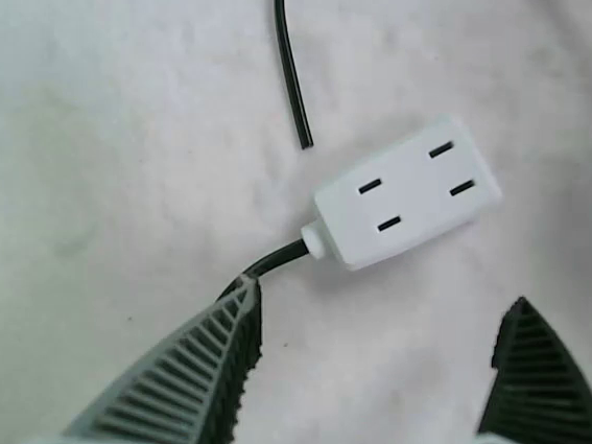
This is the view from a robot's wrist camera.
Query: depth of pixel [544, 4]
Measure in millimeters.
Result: Approximately 142 millimeters.
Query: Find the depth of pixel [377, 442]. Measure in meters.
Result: The camera is 0.147 meters from pixel [377, 442].
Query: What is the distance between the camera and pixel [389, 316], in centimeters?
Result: Somewhere near 14.8 centimeters.
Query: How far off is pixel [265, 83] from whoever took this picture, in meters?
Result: The camera is 0.156 meters from pixel [265, 83].
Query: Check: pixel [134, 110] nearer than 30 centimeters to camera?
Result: Yes
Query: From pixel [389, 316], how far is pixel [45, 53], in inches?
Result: My estimate is 6.0 inches.
